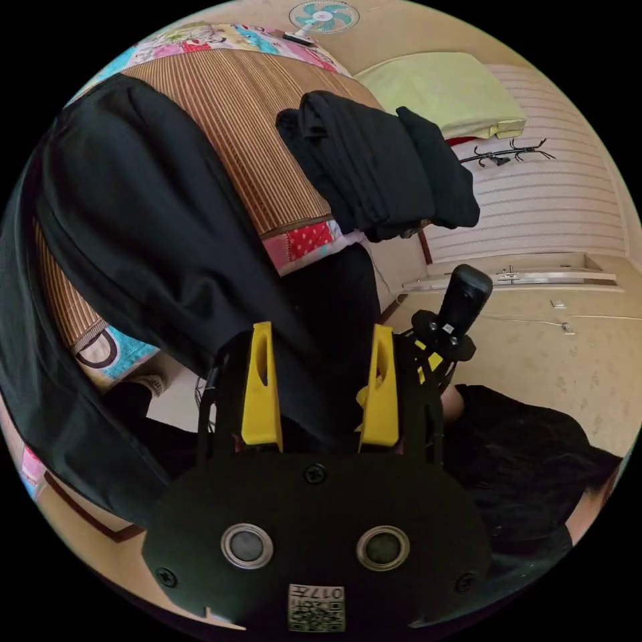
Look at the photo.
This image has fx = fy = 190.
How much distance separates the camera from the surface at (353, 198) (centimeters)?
31.5
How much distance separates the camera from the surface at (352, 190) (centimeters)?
30.2
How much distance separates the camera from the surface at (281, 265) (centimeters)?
30.9
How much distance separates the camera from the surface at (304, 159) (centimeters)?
29.0
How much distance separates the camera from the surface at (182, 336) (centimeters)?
22.5
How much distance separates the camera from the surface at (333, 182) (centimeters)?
31.7
